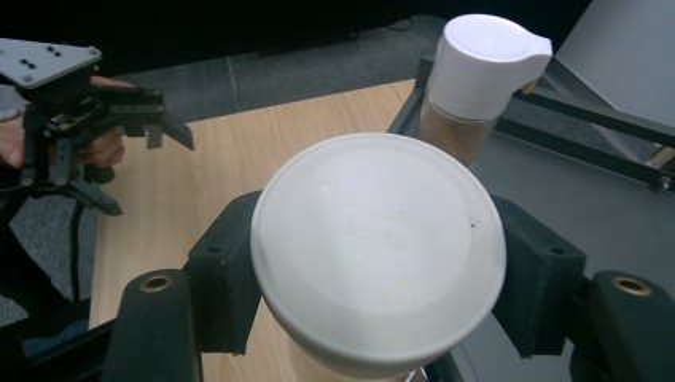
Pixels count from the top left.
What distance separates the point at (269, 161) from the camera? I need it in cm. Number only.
51.1
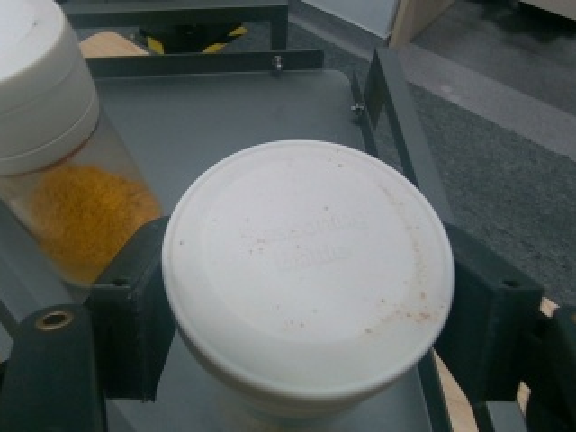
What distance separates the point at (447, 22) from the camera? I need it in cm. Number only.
185.7
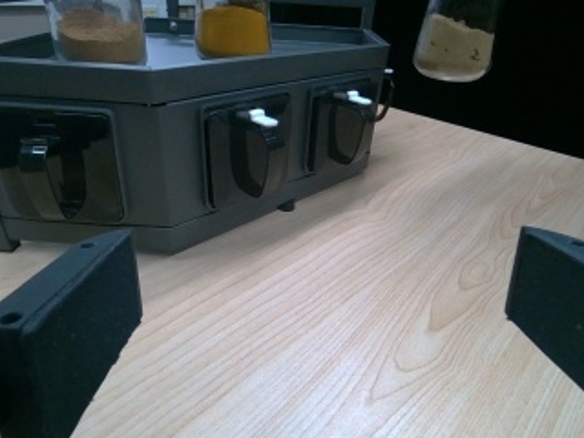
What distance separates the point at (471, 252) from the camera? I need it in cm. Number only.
39.3
